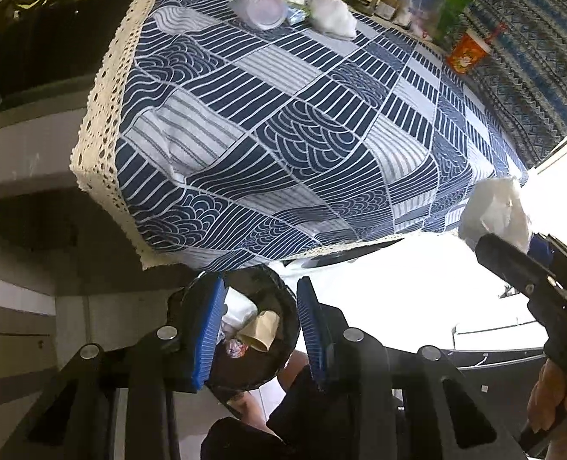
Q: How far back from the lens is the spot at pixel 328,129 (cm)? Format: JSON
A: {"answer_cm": 22.0}
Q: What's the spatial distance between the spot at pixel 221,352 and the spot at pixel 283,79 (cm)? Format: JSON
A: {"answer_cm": 48.6}
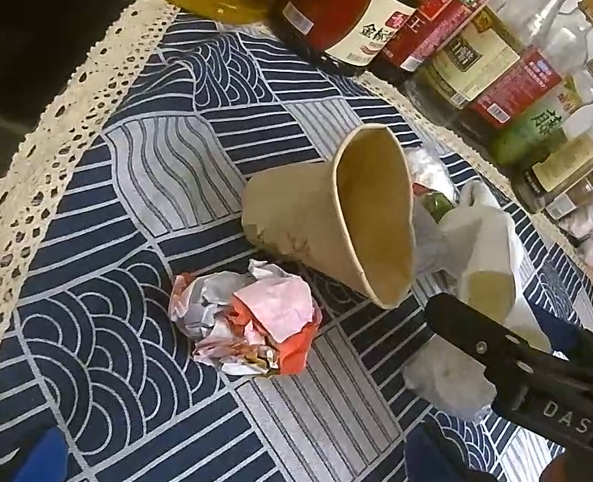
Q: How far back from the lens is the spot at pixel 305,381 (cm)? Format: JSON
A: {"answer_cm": 20.0}
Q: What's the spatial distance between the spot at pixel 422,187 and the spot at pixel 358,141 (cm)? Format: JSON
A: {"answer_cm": 10.6}
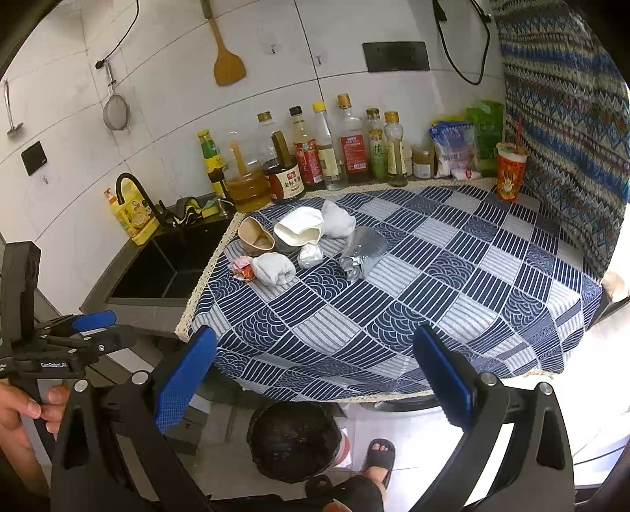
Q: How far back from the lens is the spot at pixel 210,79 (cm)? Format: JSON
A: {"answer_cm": 51.2}
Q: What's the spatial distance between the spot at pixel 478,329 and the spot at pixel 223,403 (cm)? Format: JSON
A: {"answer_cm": 126.8}
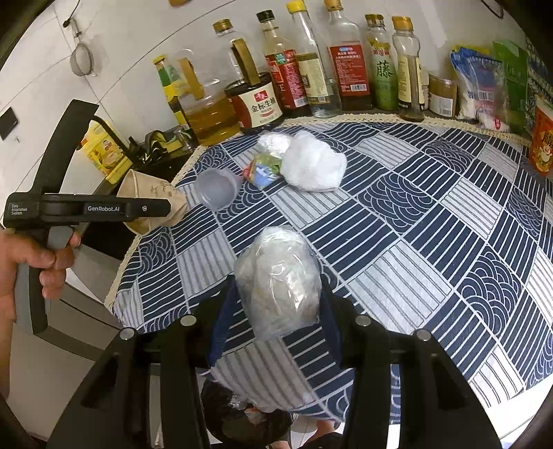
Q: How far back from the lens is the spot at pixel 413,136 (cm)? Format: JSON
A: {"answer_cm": 26.5}
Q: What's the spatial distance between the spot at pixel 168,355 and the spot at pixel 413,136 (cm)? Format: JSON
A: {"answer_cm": 38.7}
